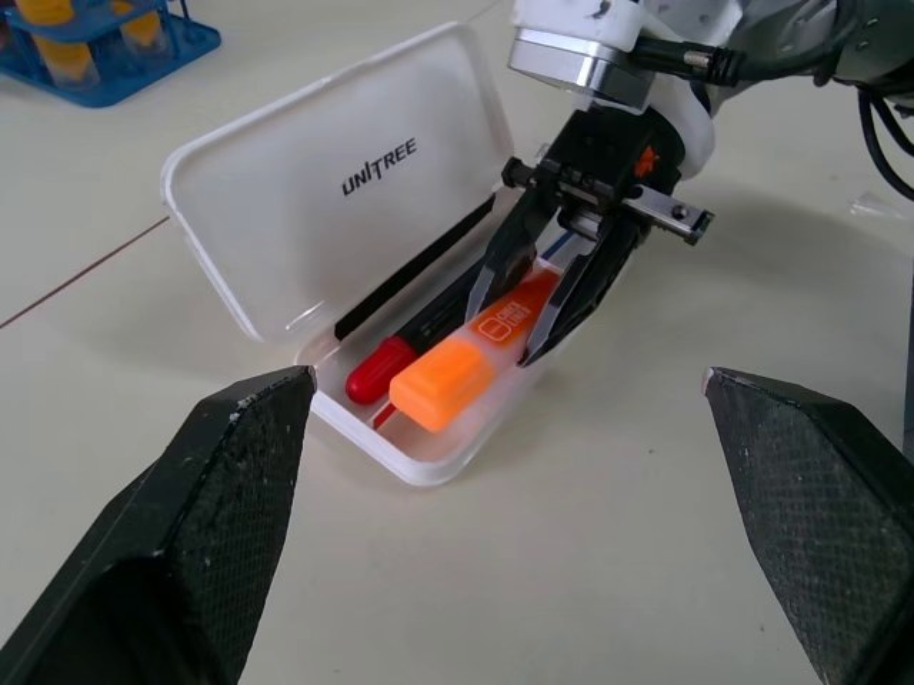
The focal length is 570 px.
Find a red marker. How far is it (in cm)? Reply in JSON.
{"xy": [439, 317], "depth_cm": 26.4}
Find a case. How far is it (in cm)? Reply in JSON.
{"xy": [309, 203], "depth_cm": 24.8}
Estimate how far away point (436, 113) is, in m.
0.30
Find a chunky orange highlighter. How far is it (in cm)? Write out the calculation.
Position in the image: (459, 370)
Endpoints: (463, 325), (503, 370)
Apparent span = √((503 − 463)² + (370 − 325)²) = 60 px
True span ≈ 2.4 cm
Depth = focal length × true span / apparent span = 570 × 2.4 / 60 = 22.8 cm
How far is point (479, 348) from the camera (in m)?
0.22
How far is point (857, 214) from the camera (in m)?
0.38
